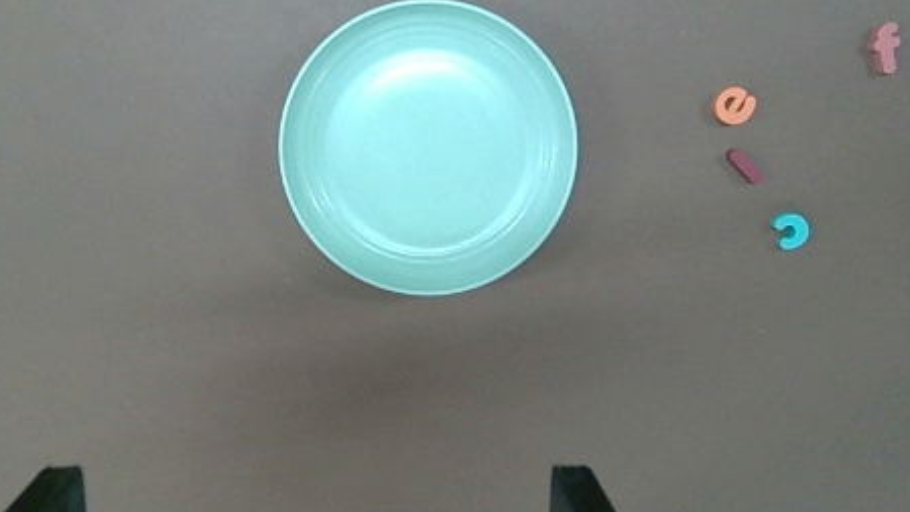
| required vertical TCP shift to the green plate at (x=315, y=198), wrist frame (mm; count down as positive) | -21 |
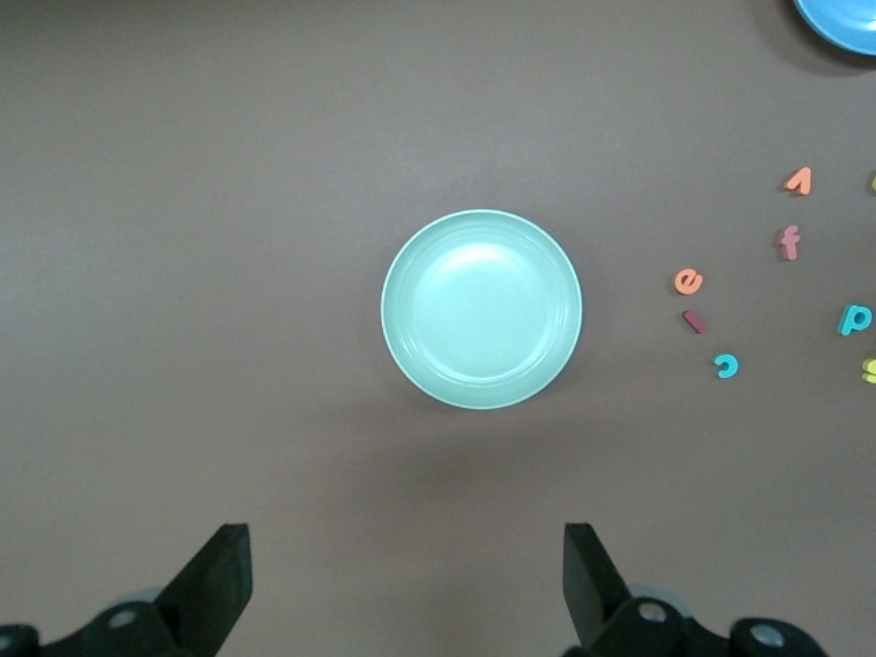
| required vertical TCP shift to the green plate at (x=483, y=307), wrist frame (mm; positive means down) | -57 |
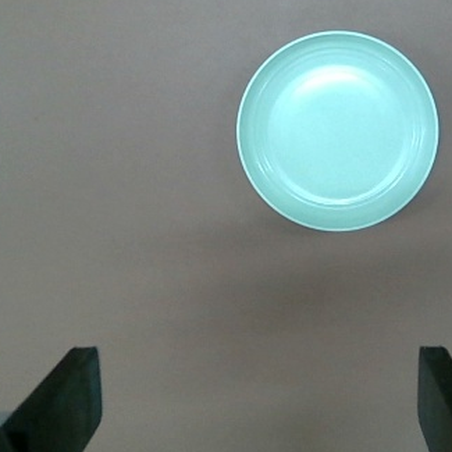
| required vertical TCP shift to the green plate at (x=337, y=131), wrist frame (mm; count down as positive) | -52 |
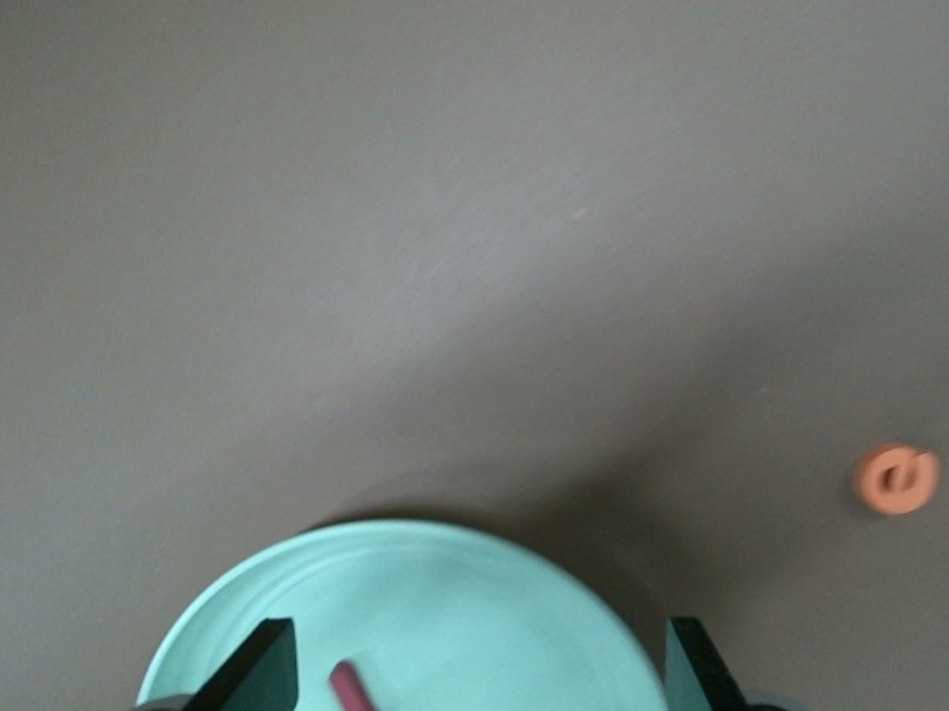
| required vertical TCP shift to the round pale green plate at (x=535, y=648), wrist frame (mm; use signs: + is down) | 39 |
